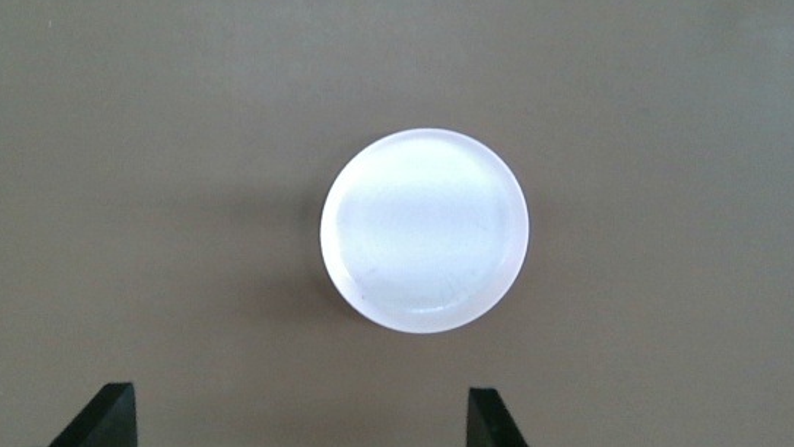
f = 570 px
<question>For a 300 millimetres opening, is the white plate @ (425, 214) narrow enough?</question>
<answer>Yes</answer>
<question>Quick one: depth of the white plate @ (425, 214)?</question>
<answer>About 0.516 metres</answer>
